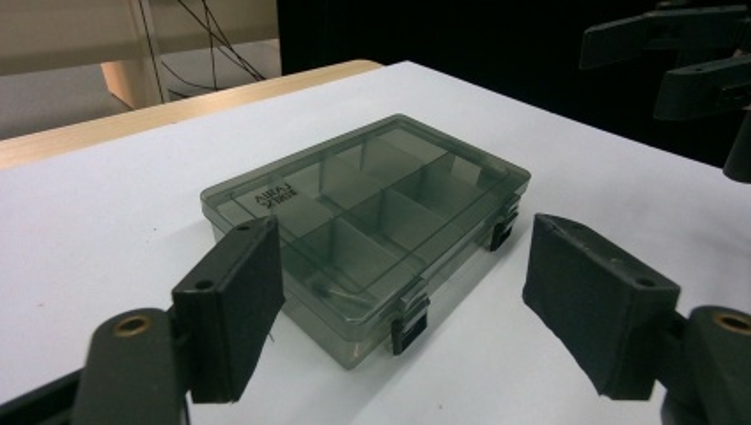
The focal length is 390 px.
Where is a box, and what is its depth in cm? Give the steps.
Pixel: (355, 190)
Opposite edges: (311, 148), (462, 298)
Size in the image = sqrt((462 - 311)^2 + (298 - 148)^2) = 213 px
True size ≈ 15.2 cm
Depth = focal length * true size / size in the image = 390 * 15.2 / 213 = 27.8 cm
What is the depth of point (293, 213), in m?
0.231
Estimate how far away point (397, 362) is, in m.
0.208
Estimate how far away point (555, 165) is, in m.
0.409
